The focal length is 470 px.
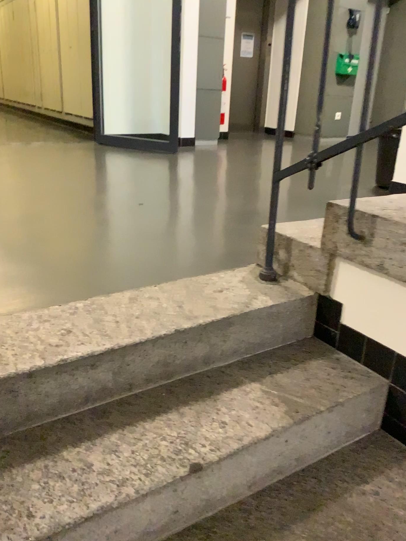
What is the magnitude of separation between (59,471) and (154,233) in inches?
48.0

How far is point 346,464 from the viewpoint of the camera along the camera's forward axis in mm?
1251

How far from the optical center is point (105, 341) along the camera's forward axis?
117 centimetres

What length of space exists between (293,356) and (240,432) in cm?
41

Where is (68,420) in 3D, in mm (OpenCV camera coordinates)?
(-324, 362, 1132)

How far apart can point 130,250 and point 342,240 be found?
2.67ft

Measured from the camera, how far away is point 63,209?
2.37 m

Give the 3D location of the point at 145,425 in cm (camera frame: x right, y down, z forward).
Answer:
(-14, 37, 112)

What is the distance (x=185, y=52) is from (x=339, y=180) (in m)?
2.22

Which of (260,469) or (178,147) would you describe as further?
(178,147)

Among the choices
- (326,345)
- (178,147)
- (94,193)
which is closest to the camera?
(326,345)

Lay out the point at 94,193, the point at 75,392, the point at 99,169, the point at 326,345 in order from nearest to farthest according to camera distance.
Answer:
the point at 75,392, the point at 326,345, the point at 94,193, the point at 99,169

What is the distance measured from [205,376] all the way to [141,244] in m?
0.74

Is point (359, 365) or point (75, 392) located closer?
point (75, 392)

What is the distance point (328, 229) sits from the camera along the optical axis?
1431 mm

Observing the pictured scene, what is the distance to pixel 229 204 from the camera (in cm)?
259

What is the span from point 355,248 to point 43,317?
2.92 feet

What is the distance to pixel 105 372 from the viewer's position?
3.85 ft

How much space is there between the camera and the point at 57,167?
3463 millimetres

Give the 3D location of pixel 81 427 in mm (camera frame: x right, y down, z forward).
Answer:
(-286, 370, 1108)

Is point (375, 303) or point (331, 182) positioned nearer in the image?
point (375, 303)

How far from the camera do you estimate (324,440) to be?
4.14ft

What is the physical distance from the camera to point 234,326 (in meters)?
1.37
